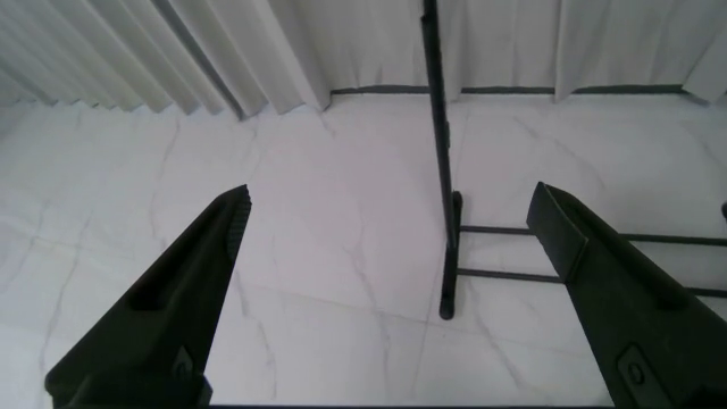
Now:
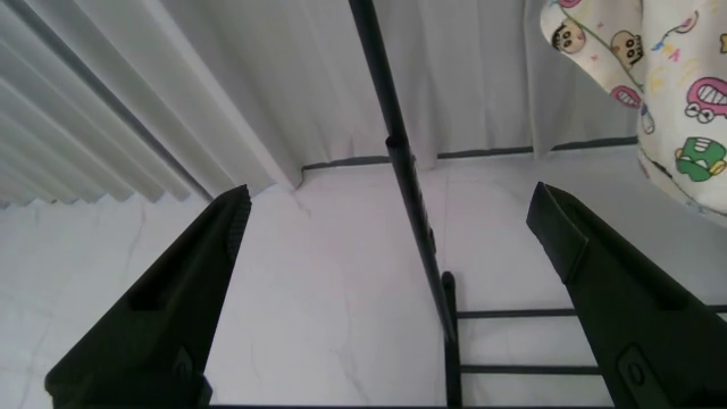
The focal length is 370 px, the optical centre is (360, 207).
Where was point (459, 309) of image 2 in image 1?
[463, 223]
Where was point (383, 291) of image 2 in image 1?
[396, 205]
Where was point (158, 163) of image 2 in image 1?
[197, 72]
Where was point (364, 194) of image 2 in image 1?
[387, 121]
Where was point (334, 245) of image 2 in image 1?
[355, 164]
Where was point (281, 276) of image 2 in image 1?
[304, 186]
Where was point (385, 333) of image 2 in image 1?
[395, 239]
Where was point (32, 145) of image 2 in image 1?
[81, 47]
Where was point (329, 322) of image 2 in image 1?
[345, 227]
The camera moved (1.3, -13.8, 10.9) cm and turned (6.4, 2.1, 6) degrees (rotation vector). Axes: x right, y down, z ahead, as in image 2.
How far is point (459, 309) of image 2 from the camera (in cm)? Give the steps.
Same point in image 1: (463, 223)
Lens distortion: small
Corrected for the turn = (463, 223) rotated by (-6.4, -2.1, -6) degrees = (453, 254)
Parallax in y = 254 - 309 = -55 px
Pixels from centre = 254 - 207 = 47 px
Depth = (focal length · move down - pixels from centre · move ahead) / parallax = (370 · (-13.8) - 47 · 10.9) / (-55) = (-5106 - 512.3) / (-55) = -5618.3 / (-55) = 102.2 cm
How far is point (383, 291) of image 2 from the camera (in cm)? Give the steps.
Same point in image 1: (396, 205)
Lens distortion: small
Corrected for the turn = (396, 205) rotated by (-6.4, -2.1, -6) degrees = (384, 243)
Parallax in y = 243 - 291 = -48 px
Pixels from centre = 243 - 207 = 36 px
Depth = (focal length · move down - pixels from centre · move ahead) / parallax = (370 · (-13.8) - 36 · 10.9) / (-48) = (-5106 - 392.4) / (-48) = -5498.4 / (-48) = 114.5 cm
